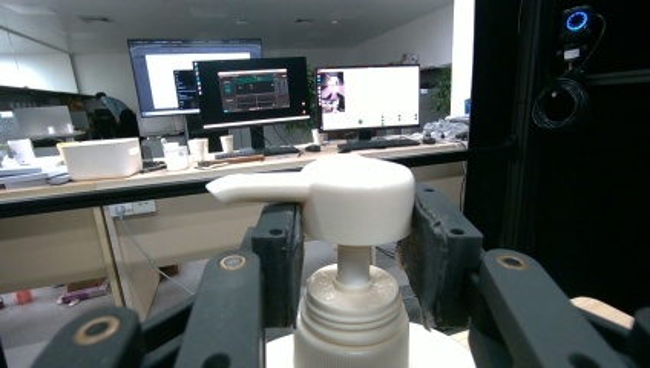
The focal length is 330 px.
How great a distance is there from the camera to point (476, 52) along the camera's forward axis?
122.7 centimetres

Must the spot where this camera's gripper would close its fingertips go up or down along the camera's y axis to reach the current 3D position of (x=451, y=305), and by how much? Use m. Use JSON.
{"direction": "down", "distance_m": 0.023}

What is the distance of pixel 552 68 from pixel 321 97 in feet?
3.426

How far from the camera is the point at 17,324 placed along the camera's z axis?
169.1cm

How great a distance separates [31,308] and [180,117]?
2545mm

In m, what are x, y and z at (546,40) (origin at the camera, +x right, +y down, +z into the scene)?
(0.765, -0.498, 1.139)

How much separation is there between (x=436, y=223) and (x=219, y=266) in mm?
54

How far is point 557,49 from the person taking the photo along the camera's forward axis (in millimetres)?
1124

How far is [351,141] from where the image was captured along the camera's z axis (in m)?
1.871

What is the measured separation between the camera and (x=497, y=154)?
128.7cm

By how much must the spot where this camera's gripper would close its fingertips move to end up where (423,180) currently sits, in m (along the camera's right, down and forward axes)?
(0.509, -0.032, 1.630)

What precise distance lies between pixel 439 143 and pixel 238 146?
1.146 m

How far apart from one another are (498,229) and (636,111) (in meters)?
0.616

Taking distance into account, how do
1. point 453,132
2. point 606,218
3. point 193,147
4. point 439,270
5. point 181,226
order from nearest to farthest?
point 439,270 → point 606,218 → point 181,226 → point 193,147 → point 453,132

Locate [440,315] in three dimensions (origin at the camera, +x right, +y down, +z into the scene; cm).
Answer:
(2.9, 3.3, 8.3)

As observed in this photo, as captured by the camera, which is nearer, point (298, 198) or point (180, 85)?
point (298, 198)

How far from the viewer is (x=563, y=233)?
1.269m

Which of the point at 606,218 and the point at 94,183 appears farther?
the point at 94,183

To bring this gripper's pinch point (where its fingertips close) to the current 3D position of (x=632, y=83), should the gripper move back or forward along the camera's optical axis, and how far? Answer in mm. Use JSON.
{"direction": "forward", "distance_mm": 887}

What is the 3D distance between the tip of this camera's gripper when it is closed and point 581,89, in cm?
129.5

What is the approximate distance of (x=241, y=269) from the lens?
2.88 inches

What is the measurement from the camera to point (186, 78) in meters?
3.724

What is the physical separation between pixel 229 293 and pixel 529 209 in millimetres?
1515

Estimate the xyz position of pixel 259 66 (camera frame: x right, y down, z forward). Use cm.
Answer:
(-34.4, -62.4, 175.4)

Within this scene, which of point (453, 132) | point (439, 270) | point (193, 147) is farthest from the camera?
point (453, 132)

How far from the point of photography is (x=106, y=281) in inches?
77.22
